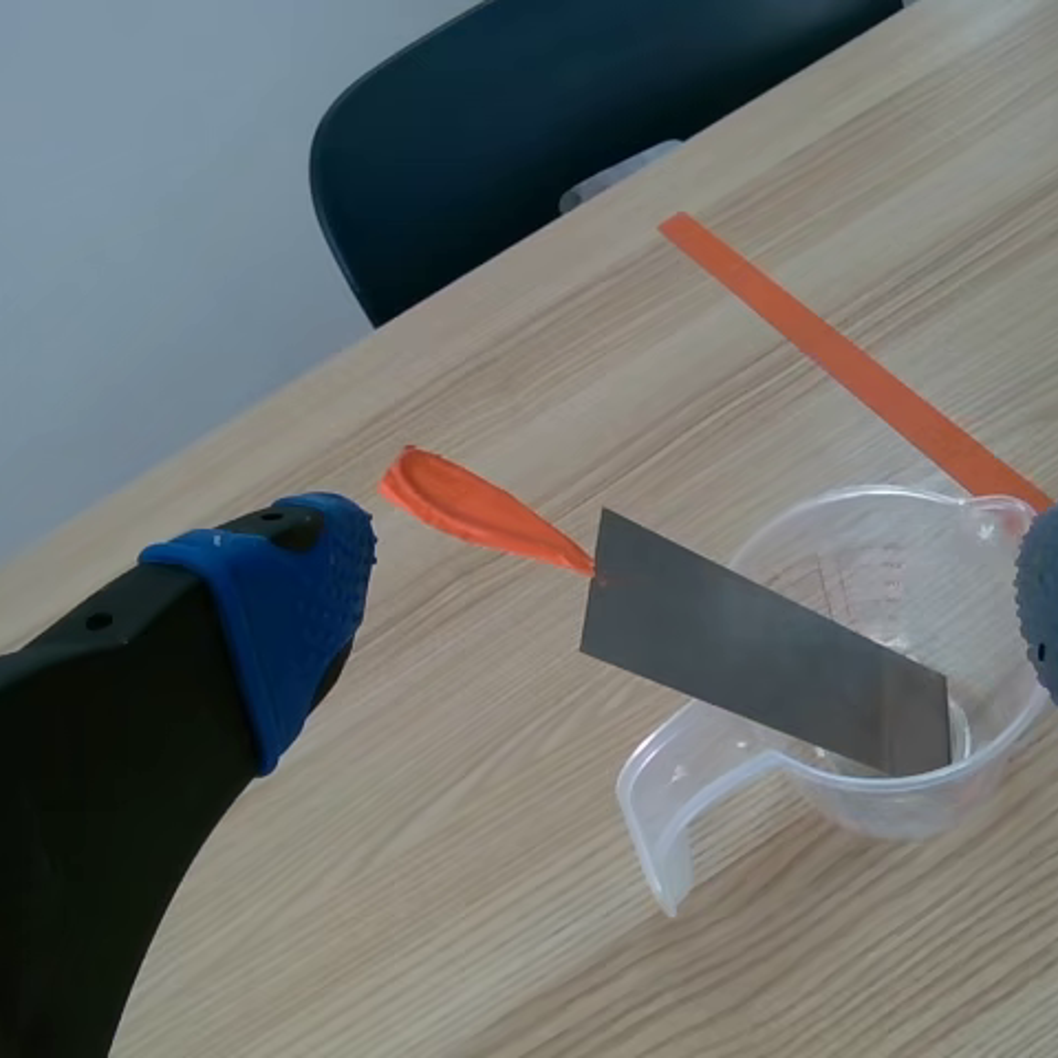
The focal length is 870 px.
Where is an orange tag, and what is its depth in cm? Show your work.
Position in the image: (481, 505)
Edge pixels: (389, 468), (592, 570)
Size in pixels = sqrt((592 - 389)^2 + (570 - 468)^2) = 227 px
True size ≈ 5.7 cm
Distance = focal length * true size / size in pixels = 870 * 5.7 / 227 = 21.8 cm
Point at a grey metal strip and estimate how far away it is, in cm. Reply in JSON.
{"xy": [761, 662], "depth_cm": 25.2}
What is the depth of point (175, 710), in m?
0.083
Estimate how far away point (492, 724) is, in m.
0.357
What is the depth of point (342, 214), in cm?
59.6
